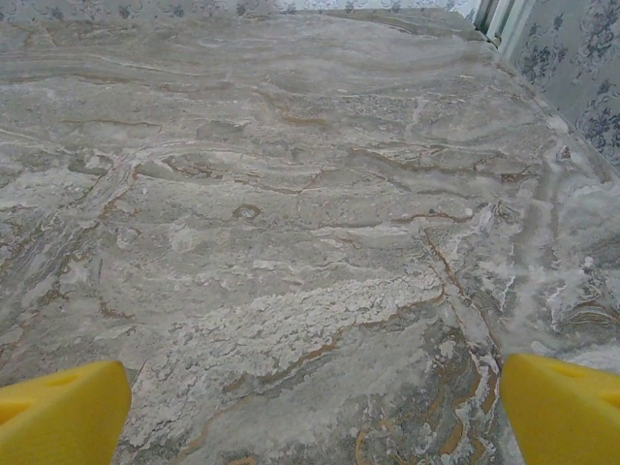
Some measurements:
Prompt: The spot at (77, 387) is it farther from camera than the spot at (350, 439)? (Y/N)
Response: N

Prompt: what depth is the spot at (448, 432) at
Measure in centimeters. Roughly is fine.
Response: 14 centimeters

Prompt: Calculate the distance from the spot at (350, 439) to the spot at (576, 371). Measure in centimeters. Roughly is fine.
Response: 9 centimeters

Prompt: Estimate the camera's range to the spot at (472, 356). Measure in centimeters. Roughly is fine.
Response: 16 centimeters

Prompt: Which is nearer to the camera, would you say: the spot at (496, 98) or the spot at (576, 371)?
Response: the spot at (576, 371)

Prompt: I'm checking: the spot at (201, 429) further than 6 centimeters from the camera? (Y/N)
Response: Y

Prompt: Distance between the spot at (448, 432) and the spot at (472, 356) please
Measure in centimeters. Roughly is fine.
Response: 3 centimeters

